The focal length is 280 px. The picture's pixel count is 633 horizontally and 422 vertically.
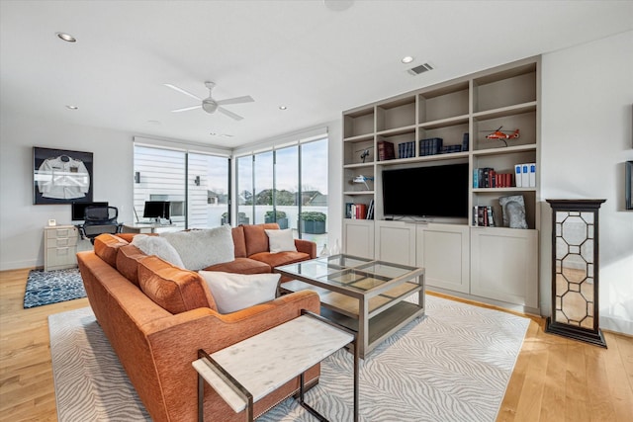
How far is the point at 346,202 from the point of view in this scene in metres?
4.82

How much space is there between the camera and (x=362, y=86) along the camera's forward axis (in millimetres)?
3656

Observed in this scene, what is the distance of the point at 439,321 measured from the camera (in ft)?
9.07

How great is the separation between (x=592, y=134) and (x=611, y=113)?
0.70 feet

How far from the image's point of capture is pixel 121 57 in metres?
2.86

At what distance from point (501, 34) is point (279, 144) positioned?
457cm

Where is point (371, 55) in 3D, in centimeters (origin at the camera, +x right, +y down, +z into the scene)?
(56, -157, 287)

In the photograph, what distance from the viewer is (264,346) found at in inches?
49.2

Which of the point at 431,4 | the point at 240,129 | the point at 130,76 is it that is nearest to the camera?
the point at 431,4

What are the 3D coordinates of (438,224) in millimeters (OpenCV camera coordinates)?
(1552, 176, 3607)

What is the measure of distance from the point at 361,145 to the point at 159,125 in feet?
12.4

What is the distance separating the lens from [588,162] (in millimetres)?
2686

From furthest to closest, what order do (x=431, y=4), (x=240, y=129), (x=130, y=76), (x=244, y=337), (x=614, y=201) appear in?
(x=240, y=129)
(x=130, y=76)
(x=614, y=201)
(x=431, y=4)
(x=244, y=337)

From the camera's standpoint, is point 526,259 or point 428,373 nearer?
point 428,373

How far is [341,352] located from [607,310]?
2506 mm

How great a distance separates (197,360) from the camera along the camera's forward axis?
116 cm

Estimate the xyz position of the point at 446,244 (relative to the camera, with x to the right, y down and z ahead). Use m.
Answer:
(1.63, 0.42, 3.55)

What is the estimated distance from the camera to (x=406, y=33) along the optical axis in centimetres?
249

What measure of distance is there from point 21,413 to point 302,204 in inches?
187

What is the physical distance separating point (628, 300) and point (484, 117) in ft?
7.32

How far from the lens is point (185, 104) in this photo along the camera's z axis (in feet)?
14.0

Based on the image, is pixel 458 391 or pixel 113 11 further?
pixel 113 11

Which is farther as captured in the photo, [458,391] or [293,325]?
[458,391]
